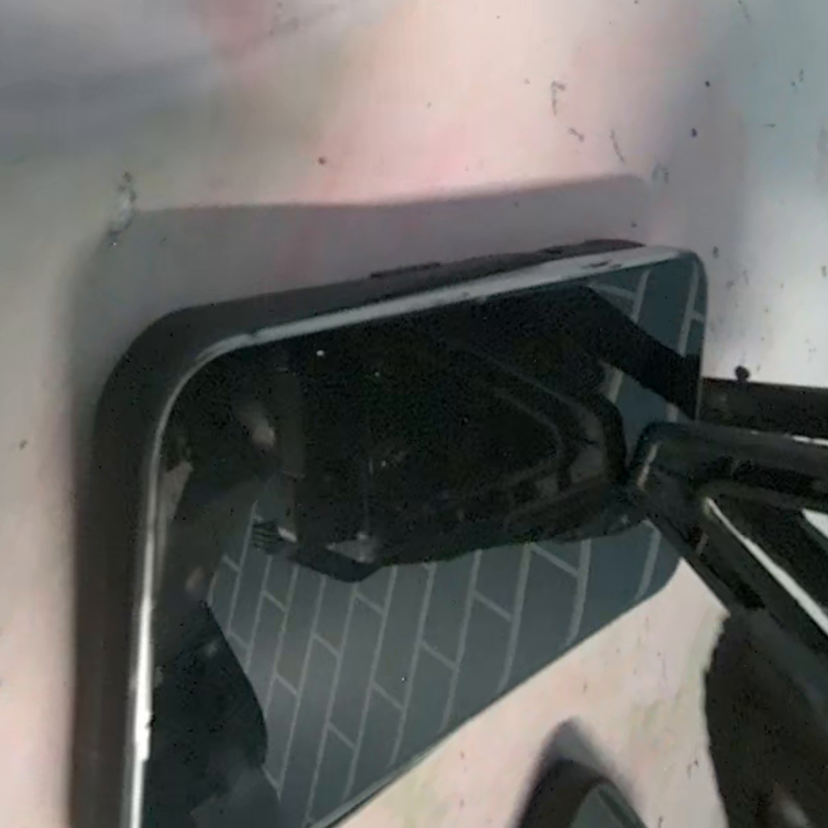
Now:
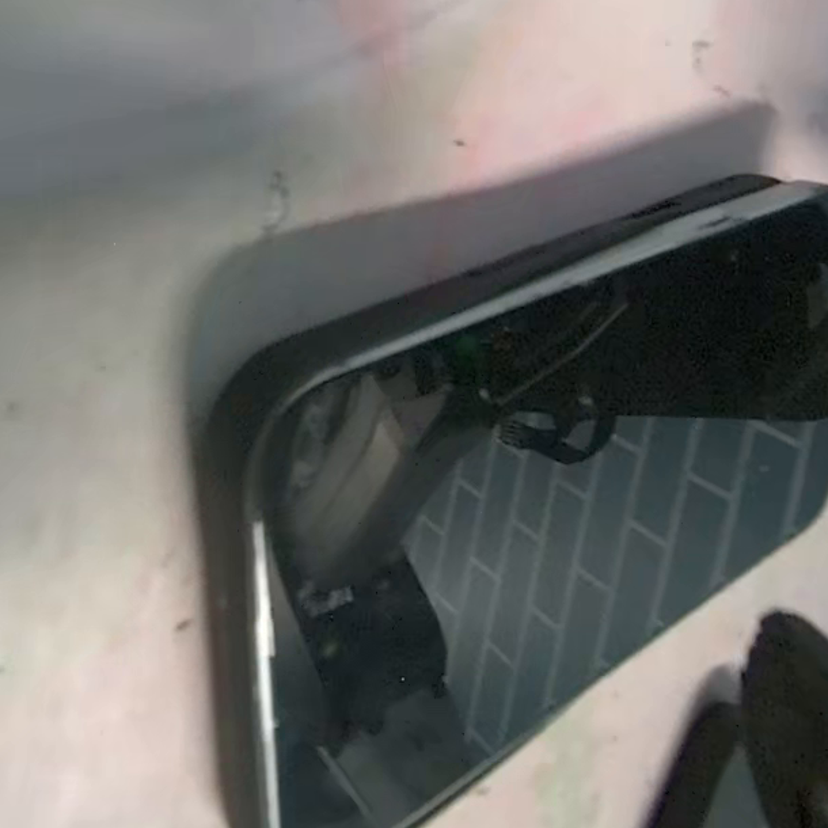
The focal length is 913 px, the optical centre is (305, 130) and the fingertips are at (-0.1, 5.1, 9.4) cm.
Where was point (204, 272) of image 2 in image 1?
[41, 274]
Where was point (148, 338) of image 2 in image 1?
out of view
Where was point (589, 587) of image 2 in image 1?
[433, 661]
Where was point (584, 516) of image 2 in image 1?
[428, 591]
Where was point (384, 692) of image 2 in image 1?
[235, 755]
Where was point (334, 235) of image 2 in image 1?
[188, 242]
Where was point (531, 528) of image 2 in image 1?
[375, 602]
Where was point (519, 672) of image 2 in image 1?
[359, 752]
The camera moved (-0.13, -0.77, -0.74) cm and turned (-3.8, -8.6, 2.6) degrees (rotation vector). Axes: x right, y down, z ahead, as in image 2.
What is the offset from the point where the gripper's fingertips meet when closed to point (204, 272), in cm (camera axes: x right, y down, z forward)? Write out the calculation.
Same point in image 1: (41, 274)
Lens distortion: small
Corrected for the turn = (41, 274) rotated by (3.8, 8.6, -2.6) degrees = (191, 217)
Parallax in y = 217 - 272 = -55 px
Pixels from centre = 217 - 130 = 87 px
Depth = (focal length * move down - pixels from centre * move ahead) / parallax = (913 * (-0.77) - 87 * (-0.74)) / (-55) = (-703.01 - (-64.38)) / (-55) = -638.63 / (-55) = 11.6 cm
Right of the camera = (x - centre x) * depth / focal length = (204 - 305) * 11.6 / 913 = -1.3 cm
Down from the camera = (y - centre y) * depth / focal length = (272 - 130) * 11.6 / 913 = 1.8 cm
Offset = (right, down, depth) - fingertips = (-1.3, 1.8, 11.6) - (-0.1, 5.1, 9.4) = (-1.2, -3.3, 2.2) cm
If I closed now, would that point be between the fingertips? no
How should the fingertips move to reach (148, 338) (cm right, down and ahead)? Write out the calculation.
Same point in image 1: out of view, so can't triangulate
Depth by eye ≈ 11.6 cm
Right of the camera ≈ -2.0 cm
Down from the camera ≈ 2.4 cm
Offset = (right, down, depth) - fingertips = (-2.0, 2.4, 11.6) - (-0.1, 5.1, 9.4) = (-1.9, -2.7, 2.2) cm
If I closed now, would that point be between the fingertips? no
